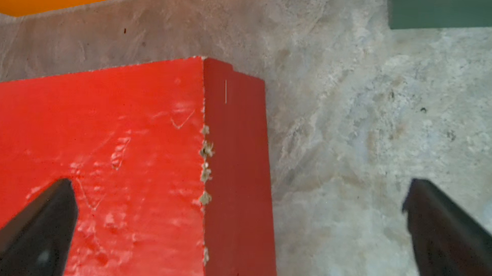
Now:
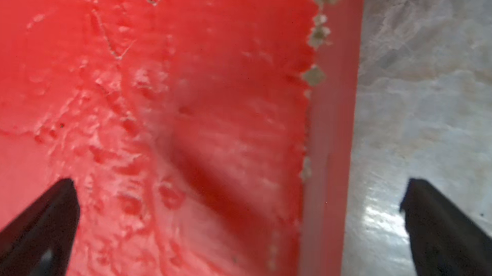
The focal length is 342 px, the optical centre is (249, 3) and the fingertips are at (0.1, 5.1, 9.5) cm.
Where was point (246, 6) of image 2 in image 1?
[168, 163]
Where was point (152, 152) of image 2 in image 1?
[117, 273]
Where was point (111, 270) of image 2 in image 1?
out of view
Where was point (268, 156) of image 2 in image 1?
[187, 255]
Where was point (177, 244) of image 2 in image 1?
out of view
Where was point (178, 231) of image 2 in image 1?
out of view
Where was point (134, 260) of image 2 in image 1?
out of view
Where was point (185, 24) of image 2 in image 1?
[136, 178]
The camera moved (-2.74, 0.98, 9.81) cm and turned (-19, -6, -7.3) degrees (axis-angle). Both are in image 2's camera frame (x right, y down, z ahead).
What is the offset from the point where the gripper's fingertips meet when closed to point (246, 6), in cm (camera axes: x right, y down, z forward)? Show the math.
Same point in image 1: (168, 163)
Lens distortion: small
Without the rotation = (168, 163) rotated by (19, 6, 7.3) degrees = (200, 30)
Parallax in x = 200 - 246 = -46 px
Pixels from centre = 200 - 249 = -49 px
Depth = (focal length · move right - pixels from centre · move ahead) / parallax = (342 · (-2.74) - (-49) · 9.81) / (-46) = (-937.08 - (-480.69)) / (-46) = -456.39 / (-46) = 9.9 cm
Right of the camera = (x - centre x) · depth / focal length = (246 - 249) · 9.9 / 342 = -0.1 cm
Down from the camera = (y - centre y) · depth / focal length = (6 - 3) · 9.9 / 342 = 0.1 cm
From the fingertips = (right, down, depth) - fingertips = (-0.1, 0.1, 9.9) - (0.1, 5.1, 9.5) = (-0.2, -5.0, 0.4) cm
Is that point where the fingertips would close? no
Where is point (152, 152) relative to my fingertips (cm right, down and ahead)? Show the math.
Same point in image 1: (117, 273)
Lens distortion: small, but non-square pixels can throw off triangulation
Depth ≈ 11.2 cm
Right of the camera ≈ -3.2 cm
Down from the camera ≈ 4.5 cm
From the fingertips = (right, down, depth) - fingertips = (-3.2, 4.5, 11.2) - (0.1, 5.1, 9.5) = (-3.3, -0.6, 1.7) cm
Is that point where the fingertips would close? no
